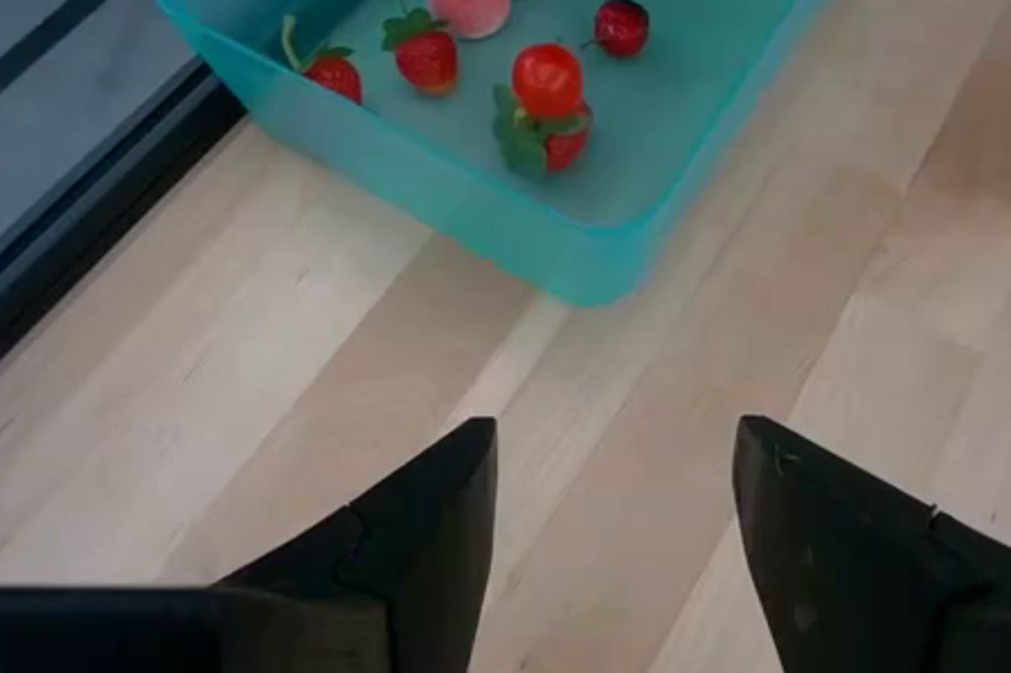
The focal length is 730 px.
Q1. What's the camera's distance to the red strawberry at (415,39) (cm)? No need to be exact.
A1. ~28 cm

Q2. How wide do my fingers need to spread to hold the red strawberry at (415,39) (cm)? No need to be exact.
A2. ~2 cm

